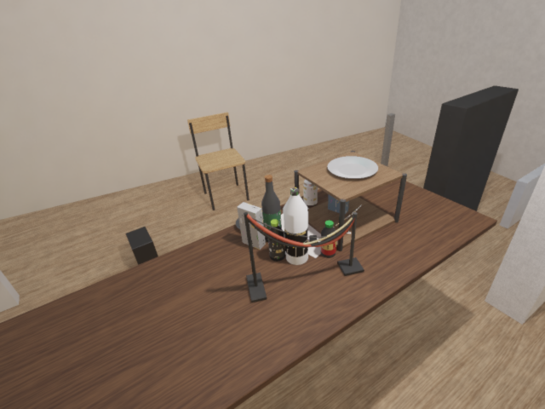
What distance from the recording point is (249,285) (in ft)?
3.67

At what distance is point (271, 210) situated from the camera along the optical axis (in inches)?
48.69

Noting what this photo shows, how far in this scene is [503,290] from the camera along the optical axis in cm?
193.1

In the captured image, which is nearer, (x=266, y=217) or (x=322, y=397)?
(x=266, y=217)

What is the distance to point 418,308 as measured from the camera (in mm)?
2061

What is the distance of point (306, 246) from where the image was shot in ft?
3.49

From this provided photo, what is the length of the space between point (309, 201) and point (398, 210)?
0.41 metres

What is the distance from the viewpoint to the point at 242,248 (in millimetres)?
1316

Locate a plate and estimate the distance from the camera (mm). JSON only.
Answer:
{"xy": [352, 167], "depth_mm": 1340}

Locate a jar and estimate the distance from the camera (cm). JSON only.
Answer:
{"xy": [310, 193], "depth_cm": 150.6}

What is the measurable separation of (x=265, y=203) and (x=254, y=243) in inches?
7.36

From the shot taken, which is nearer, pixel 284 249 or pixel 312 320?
pixel 312 320

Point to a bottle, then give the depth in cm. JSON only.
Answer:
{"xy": [274, 248], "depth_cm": 119.9}

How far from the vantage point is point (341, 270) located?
116.1 centimetres

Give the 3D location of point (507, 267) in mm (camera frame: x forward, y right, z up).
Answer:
(1857, 1404, -373)

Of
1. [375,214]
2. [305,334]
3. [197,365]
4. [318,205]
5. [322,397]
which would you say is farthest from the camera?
[322,397]

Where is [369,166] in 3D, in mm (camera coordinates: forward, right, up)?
(1325, 411, 161)

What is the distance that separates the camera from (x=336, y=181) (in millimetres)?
1259

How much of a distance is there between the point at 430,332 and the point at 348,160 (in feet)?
4.18

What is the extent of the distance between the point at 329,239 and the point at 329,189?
0.732 feet
